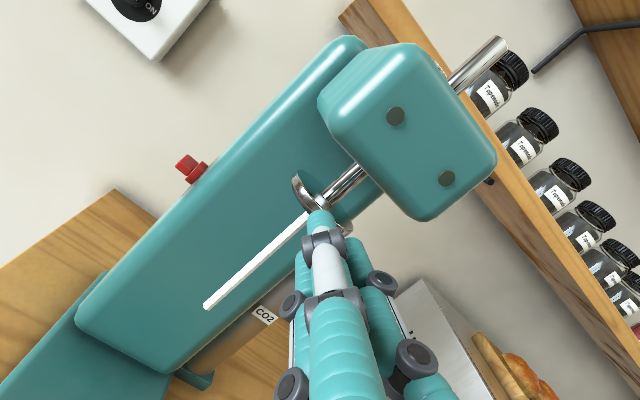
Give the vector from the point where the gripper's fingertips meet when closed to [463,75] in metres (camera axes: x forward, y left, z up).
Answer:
(0.024, -0.085, 0.107)

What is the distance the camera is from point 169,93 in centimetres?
53.5

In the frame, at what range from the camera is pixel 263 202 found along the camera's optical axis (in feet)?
0.995

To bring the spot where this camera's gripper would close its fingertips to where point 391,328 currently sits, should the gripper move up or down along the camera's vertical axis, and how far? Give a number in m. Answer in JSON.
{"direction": "down", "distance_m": 0.020}

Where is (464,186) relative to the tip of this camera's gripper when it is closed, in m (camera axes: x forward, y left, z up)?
(0.017, -0.083, 0.038)

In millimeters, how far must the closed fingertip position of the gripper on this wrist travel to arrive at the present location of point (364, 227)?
503

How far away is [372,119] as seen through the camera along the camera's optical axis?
0.558 ft

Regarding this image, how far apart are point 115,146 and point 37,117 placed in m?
0.125

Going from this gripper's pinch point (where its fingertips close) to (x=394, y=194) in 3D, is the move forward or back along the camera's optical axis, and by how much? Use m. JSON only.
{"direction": "forward", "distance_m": 0.020}

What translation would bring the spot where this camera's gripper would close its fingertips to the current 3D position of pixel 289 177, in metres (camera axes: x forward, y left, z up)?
(0.122, 0.033, 0.051)

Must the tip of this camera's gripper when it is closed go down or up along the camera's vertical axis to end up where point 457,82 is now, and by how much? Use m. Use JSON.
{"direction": "up", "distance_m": 0.103}

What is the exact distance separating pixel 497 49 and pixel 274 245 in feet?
0.642

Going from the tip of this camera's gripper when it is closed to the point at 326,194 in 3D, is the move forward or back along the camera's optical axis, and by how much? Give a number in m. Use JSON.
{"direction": "forward", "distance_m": 0.050}

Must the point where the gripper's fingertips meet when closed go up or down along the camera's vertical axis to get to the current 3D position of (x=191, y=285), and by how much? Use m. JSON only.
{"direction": "down", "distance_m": 0.061}

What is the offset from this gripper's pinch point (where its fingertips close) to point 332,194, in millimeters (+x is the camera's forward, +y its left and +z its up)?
(49, -4, 33)

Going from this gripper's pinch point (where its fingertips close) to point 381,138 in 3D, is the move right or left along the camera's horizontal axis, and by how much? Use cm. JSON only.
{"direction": "right", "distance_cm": 2.9}

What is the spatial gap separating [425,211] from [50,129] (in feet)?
2.119

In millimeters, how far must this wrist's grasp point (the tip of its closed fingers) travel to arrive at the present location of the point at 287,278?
227

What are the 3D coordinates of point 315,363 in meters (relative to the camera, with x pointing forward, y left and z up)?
(0.070, 0.001, -0.036)

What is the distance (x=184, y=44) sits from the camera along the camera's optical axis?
0.508 meters
